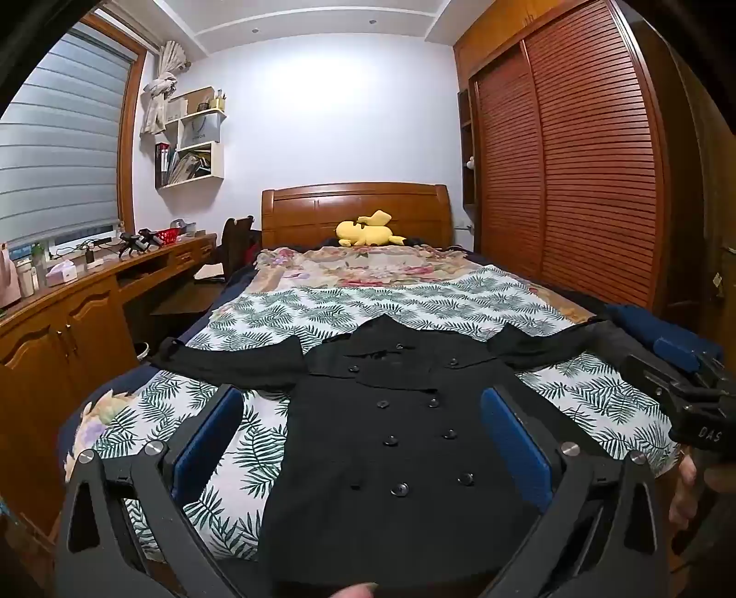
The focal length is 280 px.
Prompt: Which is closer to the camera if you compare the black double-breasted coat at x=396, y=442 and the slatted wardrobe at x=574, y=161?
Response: the black double-breasted coat

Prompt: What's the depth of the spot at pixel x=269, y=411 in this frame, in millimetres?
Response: 456 millimetres

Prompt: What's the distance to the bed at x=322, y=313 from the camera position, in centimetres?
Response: 87.6 centimetres

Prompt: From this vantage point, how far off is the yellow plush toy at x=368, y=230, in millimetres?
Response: 1823 millimetres

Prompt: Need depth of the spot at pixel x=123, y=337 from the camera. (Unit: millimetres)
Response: 893 millimetres

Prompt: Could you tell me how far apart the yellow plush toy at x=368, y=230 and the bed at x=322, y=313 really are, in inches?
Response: 43.2 inches

